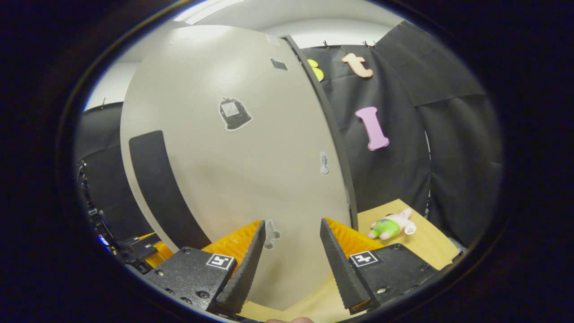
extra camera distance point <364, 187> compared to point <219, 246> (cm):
76.9
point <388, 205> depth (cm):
73.1
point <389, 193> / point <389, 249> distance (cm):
101.9
